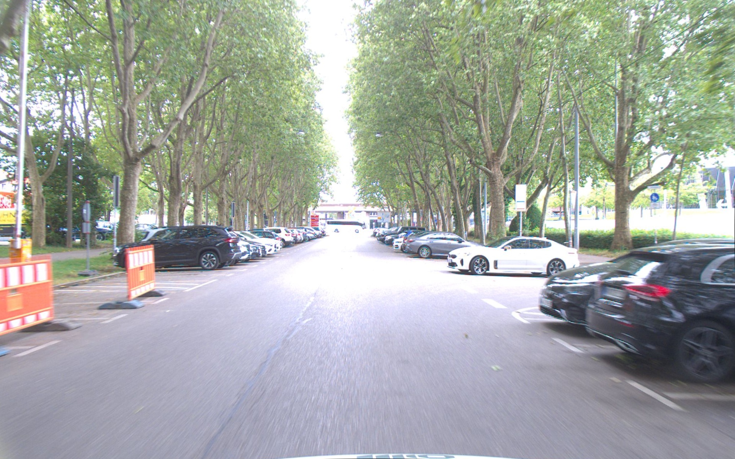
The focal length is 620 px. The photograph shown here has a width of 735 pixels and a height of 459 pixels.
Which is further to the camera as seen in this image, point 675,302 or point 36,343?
point 36,343

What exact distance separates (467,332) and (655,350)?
3.22 m

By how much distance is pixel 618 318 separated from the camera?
696 centimetres

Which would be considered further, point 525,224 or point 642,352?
point 525,224

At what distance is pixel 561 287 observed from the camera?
377 inches

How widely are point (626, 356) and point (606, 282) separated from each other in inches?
35.3

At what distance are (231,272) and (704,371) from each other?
18.2m

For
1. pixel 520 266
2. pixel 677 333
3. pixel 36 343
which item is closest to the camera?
pixel 677 333

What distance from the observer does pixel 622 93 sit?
1400 inches

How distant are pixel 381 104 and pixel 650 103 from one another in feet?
46.9

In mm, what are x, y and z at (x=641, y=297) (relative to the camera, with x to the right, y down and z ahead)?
(2949, 749, 6814)

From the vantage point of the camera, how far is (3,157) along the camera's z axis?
37926 millimetres

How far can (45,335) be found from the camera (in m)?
9.35

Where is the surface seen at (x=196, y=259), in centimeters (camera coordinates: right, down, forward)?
(-668, 123, 2332)

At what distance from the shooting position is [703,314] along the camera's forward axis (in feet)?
21.0

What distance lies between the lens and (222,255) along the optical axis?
23.3 m

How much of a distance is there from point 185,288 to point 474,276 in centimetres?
991

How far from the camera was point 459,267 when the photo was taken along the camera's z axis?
2222 cm

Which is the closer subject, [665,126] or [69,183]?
[665,126]

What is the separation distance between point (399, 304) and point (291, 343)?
4.55 m

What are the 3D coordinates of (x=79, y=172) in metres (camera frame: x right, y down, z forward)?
(-18.28, -3.15, 38.38)

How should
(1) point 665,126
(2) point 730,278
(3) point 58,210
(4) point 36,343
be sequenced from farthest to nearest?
(3) point 58,210 > (1) point 665,126 > (4) point 36,343 > (2) point 730,278

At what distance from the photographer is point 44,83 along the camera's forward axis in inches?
1853
